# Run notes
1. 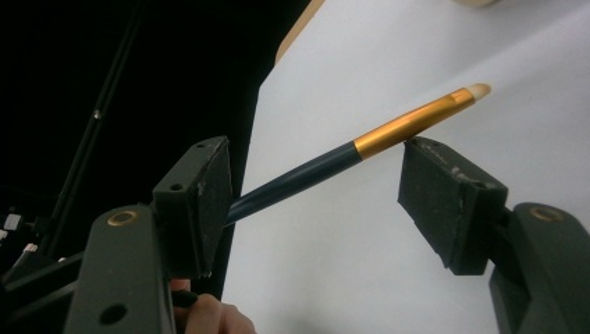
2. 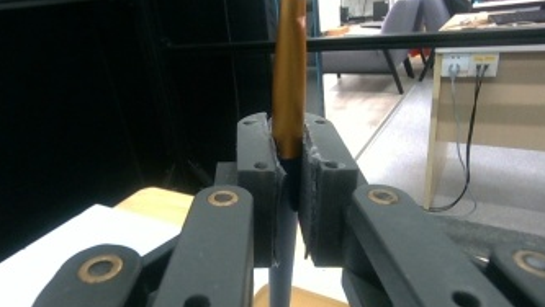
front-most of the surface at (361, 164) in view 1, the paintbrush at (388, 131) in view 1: paintbrush at (388, 131) in view 1
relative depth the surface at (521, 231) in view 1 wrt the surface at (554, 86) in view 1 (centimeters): -6.7
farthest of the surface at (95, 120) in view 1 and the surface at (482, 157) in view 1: surface at (95, 120) in view 1
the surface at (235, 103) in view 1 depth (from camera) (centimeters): 130.8
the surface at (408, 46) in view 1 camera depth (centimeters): 22.6
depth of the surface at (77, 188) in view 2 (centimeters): 122.7
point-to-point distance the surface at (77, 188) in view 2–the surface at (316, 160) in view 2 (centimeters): 134.6
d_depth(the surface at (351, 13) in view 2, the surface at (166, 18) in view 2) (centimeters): 287.6
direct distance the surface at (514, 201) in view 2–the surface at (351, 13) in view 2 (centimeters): 322.5
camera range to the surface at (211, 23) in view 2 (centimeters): 131.0
